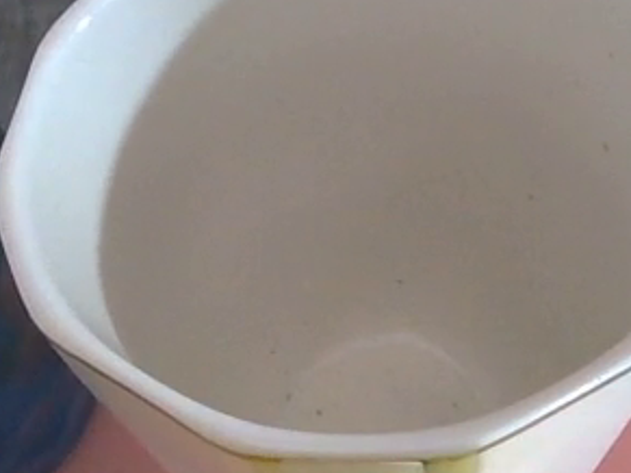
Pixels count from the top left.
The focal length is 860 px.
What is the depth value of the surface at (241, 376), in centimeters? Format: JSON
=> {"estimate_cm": 14.3}
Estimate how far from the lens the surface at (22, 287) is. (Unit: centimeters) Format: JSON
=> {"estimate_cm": 8.7}
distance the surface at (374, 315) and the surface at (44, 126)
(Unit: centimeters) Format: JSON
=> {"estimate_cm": 7.4}
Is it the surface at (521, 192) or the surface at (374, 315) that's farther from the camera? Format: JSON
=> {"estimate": "surface at (374, 315)"}
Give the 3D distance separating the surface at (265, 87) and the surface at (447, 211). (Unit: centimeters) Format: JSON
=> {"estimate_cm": 3.7}
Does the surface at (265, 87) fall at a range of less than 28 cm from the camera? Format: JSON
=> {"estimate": true}
